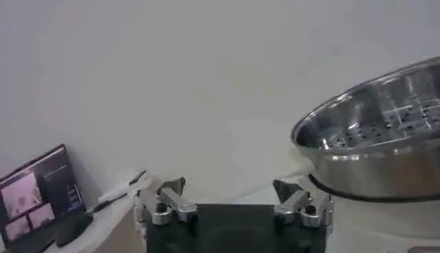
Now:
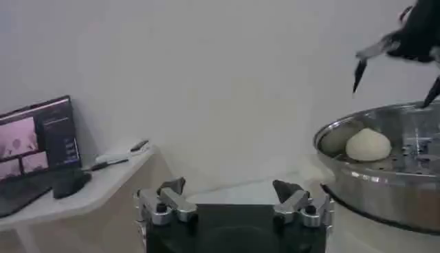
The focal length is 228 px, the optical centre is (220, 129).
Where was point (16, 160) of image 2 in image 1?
[24, 218]
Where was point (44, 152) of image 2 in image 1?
[48, 204]
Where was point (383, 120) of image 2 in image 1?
[357, 101]
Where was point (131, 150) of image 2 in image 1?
[130, 184]
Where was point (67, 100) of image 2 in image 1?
[63, 148]
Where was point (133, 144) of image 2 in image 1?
[130, 178]
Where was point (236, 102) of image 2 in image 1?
[221, 115]
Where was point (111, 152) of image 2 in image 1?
[112, 190]
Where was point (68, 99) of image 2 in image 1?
[63, 147]
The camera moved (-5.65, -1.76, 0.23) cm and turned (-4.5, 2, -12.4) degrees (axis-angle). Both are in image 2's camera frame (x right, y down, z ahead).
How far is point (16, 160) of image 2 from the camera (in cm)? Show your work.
Match in image 1: (24, 218)
Lens distortion: small
Corrected for the turn = (24, 218) rotated by (4.5, -2, 12.4) degrees = (1, 156)
Disparity in x = 1 - 16 = -15 px
Pixels from centre = 1 - 220 = -219 px
Depth = (focal length * move right - pixels from centre * move ahead) / disparity = (228 * (-5.65) - (-219) * 0.23) / (-15) = (-1288.2 - (-50.37)) / (-15) = -1237.83 / (-15) = 82.5 cm
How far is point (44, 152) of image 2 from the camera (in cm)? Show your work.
Match in image 1: (48, 204)
Lens distortion: small
Corrected for the turn = (48, 204) rotated by (4.5, -2, 12.4) degrees = (28, 147)
Disparity in x = 28 - 44 = -16 px
Pixels from centre = 28 - 220 = -192 px
Depth = (focal length * move right - pixels from centre * move ahead) / disparity = (228 * (-5.65) - (-192) * 0.23) / (-16) = (-1288.2 - (-44.16)) / (-16) = -1244.04 / (-16) = 77.8 cm
